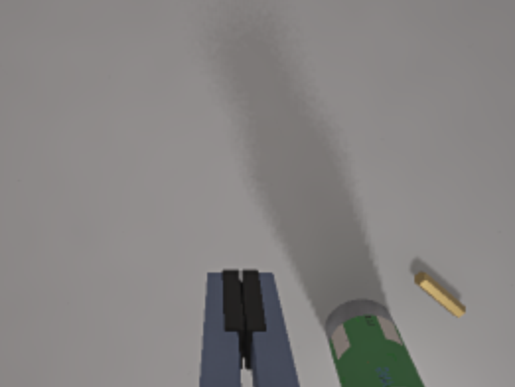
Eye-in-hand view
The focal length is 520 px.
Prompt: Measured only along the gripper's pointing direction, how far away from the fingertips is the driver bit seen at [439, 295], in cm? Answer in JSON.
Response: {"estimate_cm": 12.3}

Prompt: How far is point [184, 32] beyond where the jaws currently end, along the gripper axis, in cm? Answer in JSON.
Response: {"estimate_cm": 13.0}

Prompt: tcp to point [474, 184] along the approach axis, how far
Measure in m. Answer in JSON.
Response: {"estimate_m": 0.132}

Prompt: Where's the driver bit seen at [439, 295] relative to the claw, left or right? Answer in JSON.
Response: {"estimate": "right"}

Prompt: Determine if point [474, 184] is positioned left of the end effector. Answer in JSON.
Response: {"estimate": false}

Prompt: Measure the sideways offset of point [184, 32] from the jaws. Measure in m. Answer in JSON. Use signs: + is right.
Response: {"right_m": -0.025}

